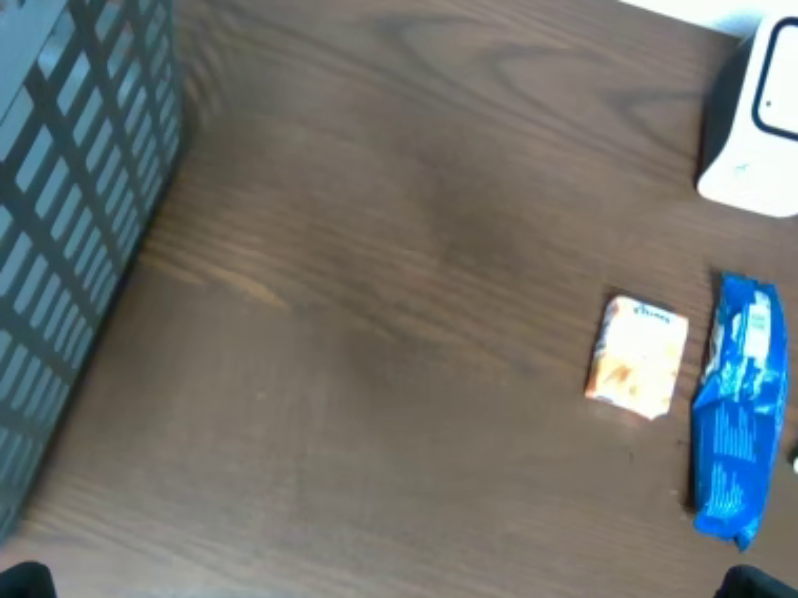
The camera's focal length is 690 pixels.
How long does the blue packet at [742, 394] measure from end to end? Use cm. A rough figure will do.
18 centimeters
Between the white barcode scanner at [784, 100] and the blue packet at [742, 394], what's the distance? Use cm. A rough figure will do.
21 centimeters
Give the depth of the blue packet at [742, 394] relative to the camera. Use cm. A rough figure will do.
47 centimeters
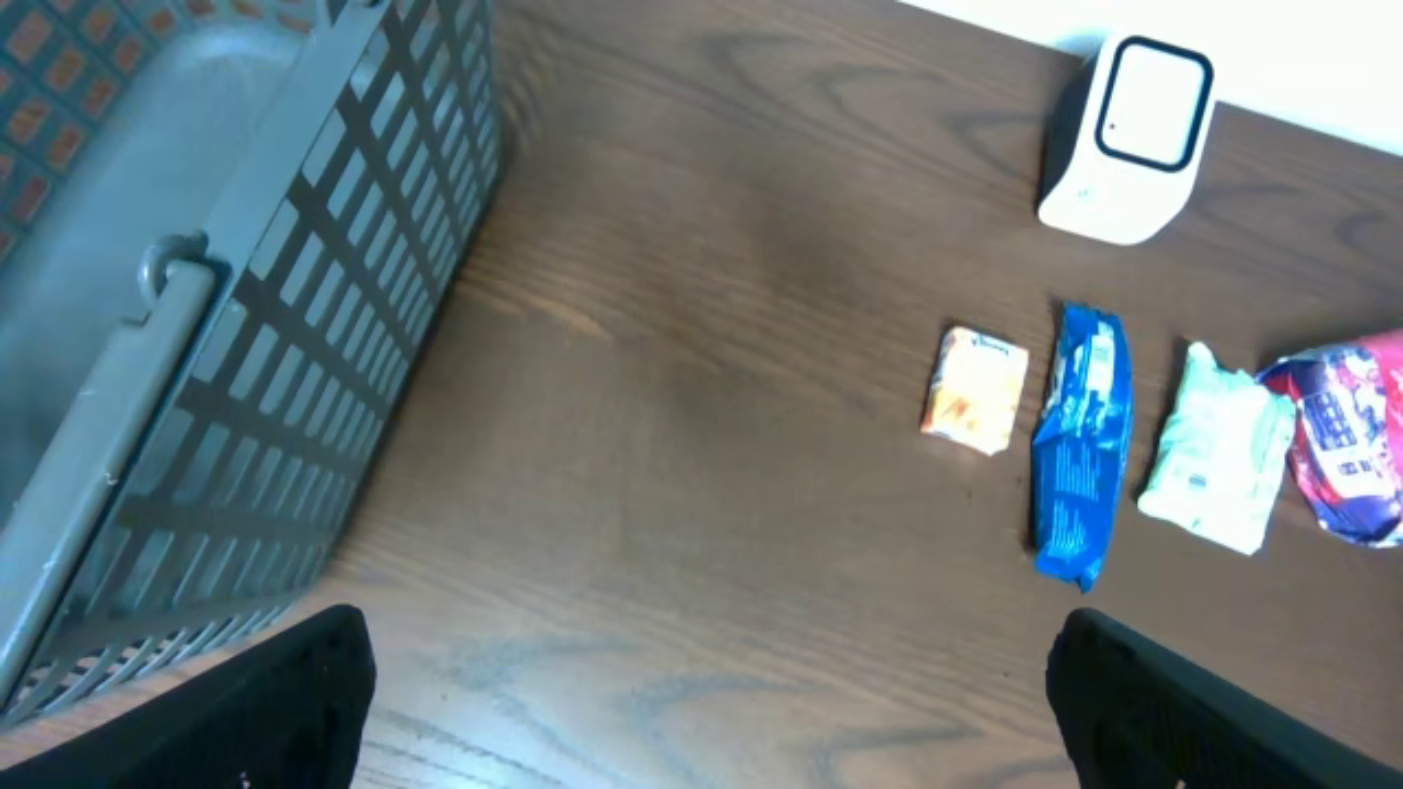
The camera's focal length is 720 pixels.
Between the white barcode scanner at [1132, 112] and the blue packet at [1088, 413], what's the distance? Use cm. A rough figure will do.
21 centimeters
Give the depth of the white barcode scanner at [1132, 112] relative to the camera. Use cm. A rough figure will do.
48 centimeters
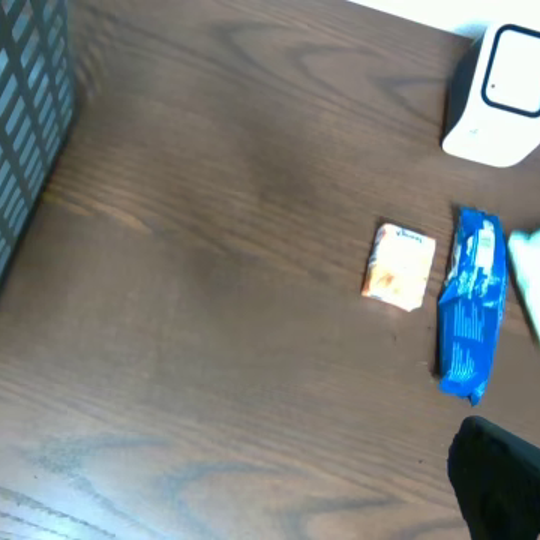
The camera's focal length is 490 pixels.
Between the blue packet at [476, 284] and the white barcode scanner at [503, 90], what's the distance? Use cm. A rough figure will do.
20 centimeters
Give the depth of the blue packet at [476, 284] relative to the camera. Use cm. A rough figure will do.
47 centimeters
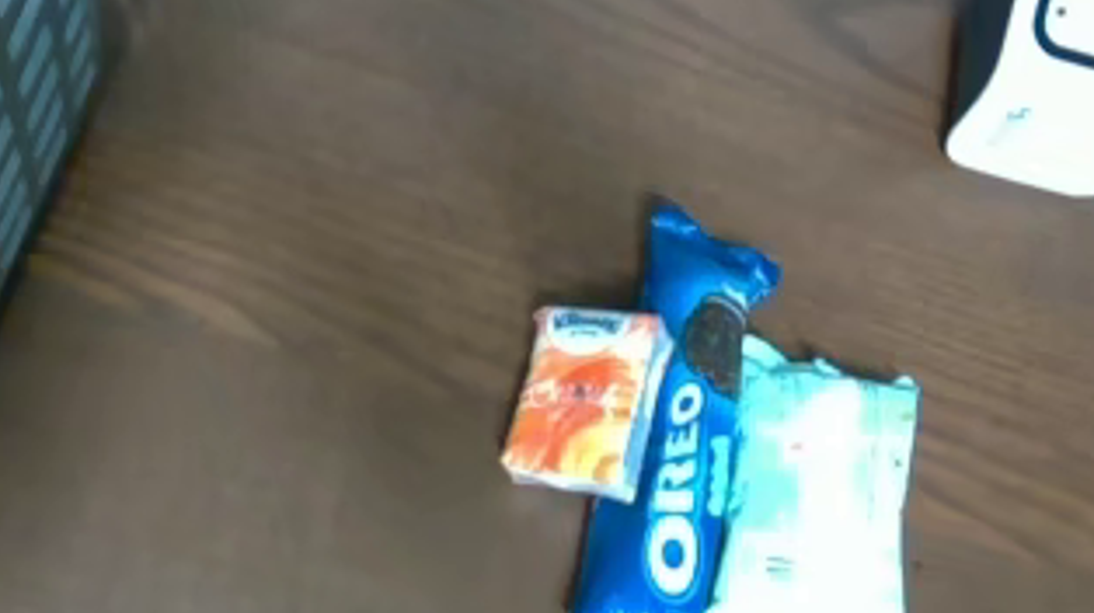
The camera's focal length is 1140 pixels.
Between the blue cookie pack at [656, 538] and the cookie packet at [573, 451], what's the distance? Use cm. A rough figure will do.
5 centimeters
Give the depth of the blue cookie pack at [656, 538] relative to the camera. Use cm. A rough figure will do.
44 centimeters
